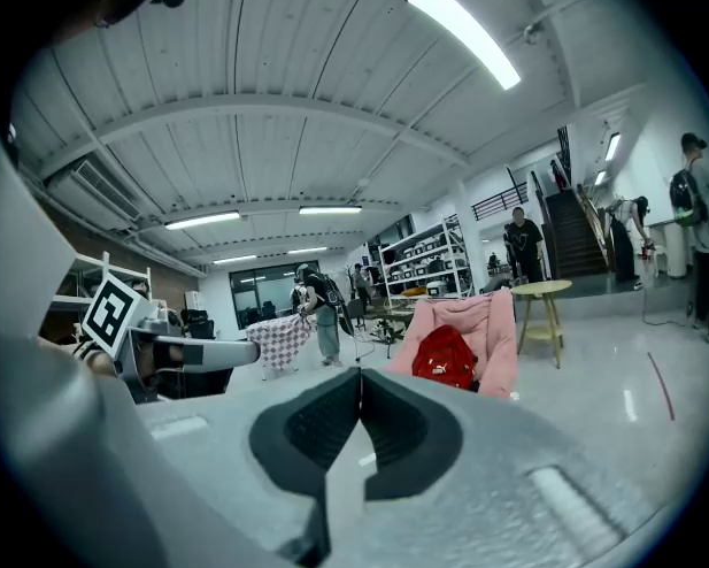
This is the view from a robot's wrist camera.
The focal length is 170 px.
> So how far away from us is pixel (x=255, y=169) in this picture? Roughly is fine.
2.0m
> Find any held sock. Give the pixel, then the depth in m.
I can't see the held sock here.
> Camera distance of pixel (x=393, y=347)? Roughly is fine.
2.7m
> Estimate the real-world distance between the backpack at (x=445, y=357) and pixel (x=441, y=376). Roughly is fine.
0.1m
